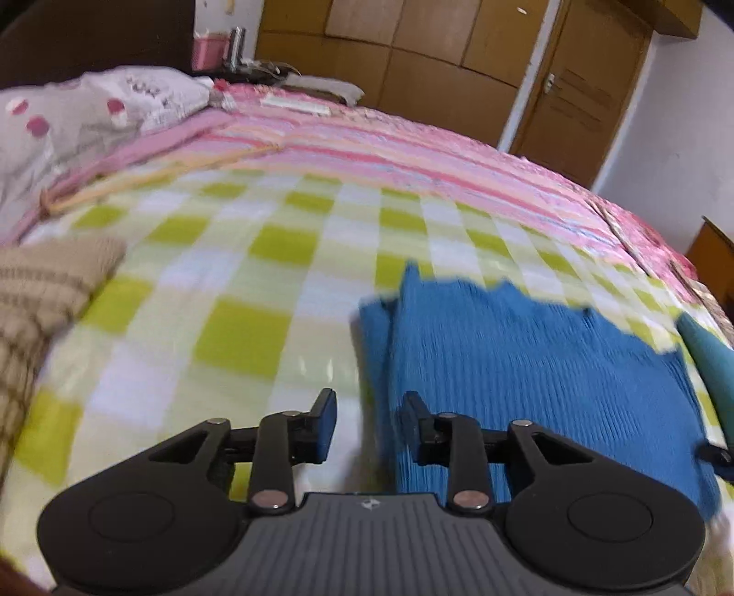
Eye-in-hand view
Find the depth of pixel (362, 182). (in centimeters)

46.8 centimeters.

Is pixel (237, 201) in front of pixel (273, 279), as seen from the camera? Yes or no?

No.

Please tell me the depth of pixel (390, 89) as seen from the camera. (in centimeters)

172.3 centimeters.

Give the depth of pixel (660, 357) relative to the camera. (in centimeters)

29.8 centimeters.

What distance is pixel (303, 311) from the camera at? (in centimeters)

24.0 centimeters.

